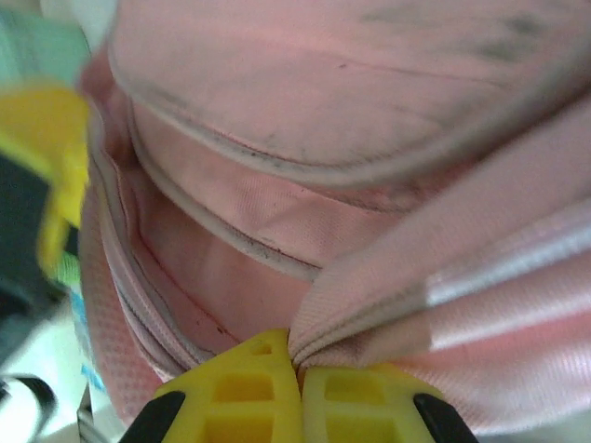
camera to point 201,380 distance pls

6.8 centimeters

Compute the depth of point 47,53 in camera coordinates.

39.9 centimeters

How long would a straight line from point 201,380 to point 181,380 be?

0.4 centimeters

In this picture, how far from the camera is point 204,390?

6.5 centimeters

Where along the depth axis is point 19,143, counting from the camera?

10.0 centimeters

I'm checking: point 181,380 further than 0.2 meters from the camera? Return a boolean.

false

